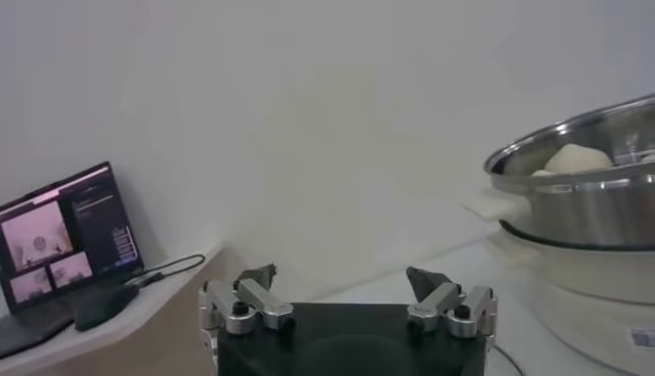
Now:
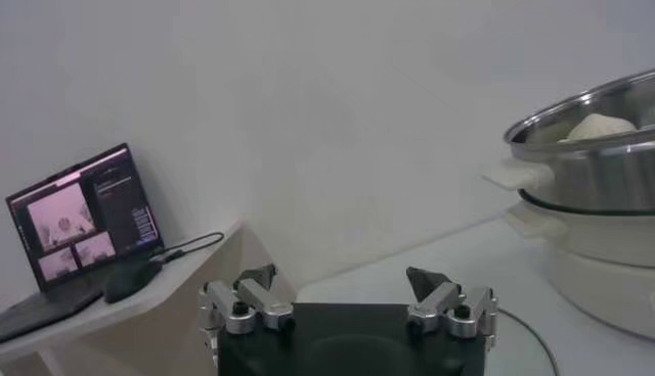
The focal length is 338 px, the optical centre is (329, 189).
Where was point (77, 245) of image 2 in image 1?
[52, 265]
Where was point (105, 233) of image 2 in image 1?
[83, 253]
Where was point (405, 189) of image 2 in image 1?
[390, 212]
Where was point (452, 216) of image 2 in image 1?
[436, 239]
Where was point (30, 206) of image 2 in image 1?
[4, 224]
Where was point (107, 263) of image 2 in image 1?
[83, 284]
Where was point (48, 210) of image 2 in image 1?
[23, 229]
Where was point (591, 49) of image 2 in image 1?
[567, 79]
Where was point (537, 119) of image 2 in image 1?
[516, 147]
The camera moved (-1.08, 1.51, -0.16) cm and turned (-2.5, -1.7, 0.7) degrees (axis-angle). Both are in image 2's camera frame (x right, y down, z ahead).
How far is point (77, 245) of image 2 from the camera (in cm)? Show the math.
In image 1: (52, 265)
Lens distortion: small
Without the rotation = (52, 265) rotated by (2.5, 1.7, -0.7) degrees = (72, 251)
Disparity in y = 251 - 245 = 6 px, too small to triangulate
Depth by eye ~ 77.5 cm
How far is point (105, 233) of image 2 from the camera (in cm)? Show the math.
In image 1: (83, 253)
Lens distortion: small
Without the rotation = (83, 253) rotated by (2.5, 1.7, -0.7) degrees = (100, 240)
Disparity in y = 240 - 233 = 7 px, too small to triangulate
Depth by eye ~ 75.9 cm
